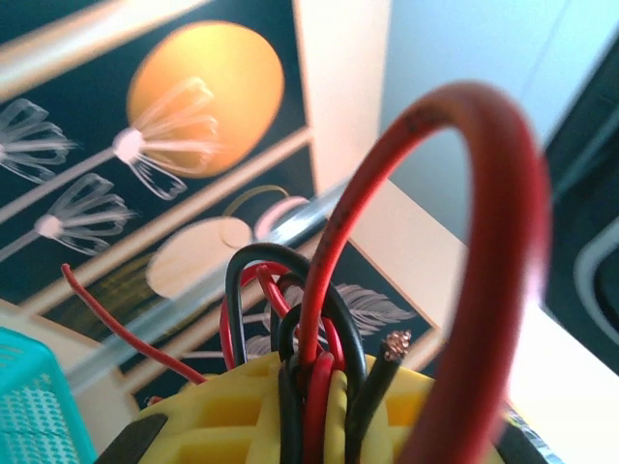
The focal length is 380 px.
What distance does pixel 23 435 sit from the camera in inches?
22.47

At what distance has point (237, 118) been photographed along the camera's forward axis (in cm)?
65.2

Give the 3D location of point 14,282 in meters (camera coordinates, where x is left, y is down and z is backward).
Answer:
(0.460, 0.076, -0.594)

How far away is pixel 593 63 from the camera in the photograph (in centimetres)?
150.8

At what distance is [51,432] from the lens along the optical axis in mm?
576

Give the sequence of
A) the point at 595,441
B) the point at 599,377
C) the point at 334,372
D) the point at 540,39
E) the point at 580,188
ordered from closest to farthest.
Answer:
the point at 334,372, the point at 595,441, the point at 599,377, the point at 540,39, the point at 580,188

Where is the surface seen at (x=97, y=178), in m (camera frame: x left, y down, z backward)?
(0.311, -0.083, -0.561)

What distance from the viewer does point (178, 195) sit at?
68.9 centimetres

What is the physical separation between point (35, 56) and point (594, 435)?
106.5cm

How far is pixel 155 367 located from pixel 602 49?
1.894 m

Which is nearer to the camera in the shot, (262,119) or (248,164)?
(262,119)

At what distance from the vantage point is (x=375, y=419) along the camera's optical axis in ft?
0.212

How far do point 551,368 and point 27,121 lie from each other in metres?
0.990

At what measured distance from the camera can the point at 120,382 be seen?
0.848 m

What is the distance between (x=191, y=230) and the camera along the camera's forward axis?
77.8cm

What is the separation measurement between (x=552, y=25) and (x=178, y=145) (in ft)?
5.214

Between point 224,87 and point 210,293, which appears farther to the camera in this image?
point 210,293

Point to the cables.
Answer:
(493,241)
